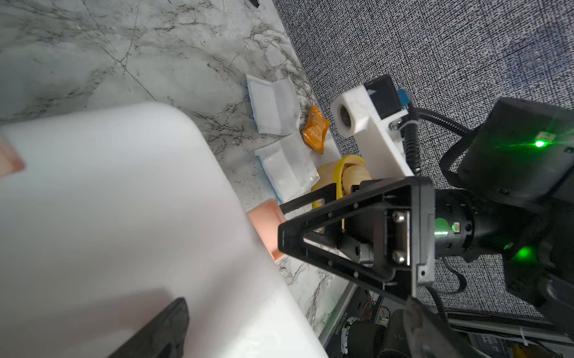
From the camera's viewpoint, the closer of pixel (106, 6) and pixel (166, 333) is pixel (166, 333).
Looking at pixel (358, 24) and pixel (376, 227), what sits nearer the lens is pixel (376, 227).
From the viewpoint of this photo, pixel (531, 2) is 32.8 cm away.
